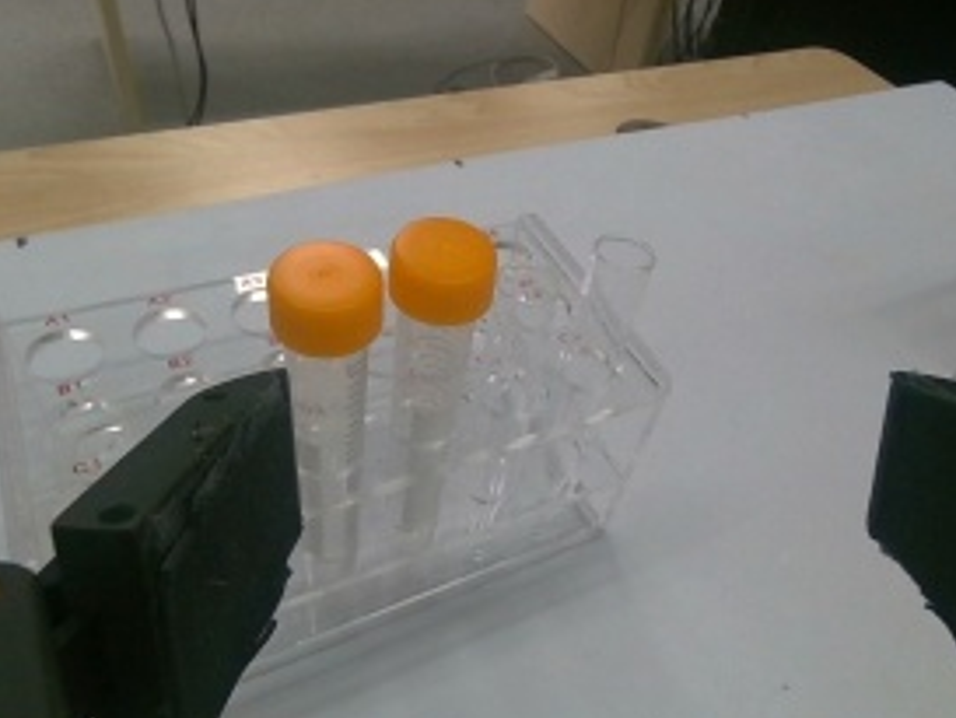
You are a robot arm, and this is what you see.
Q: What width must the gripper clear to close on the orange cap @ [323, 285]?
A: ~1.9 cm.
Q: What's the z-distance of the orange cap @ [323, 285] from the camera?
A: ~13.6 cm.
